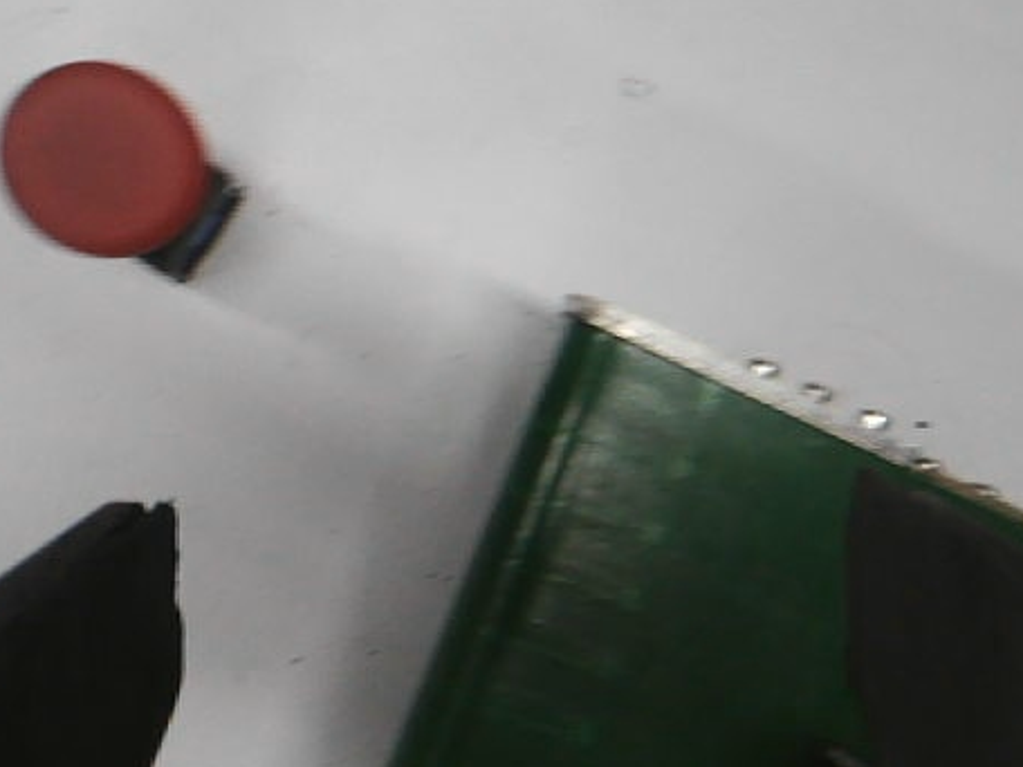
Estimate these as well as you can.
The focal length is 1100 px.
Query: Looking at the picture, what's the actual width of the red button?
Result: 1.5 inches
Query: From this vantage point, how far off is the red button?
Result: 8.3 inches
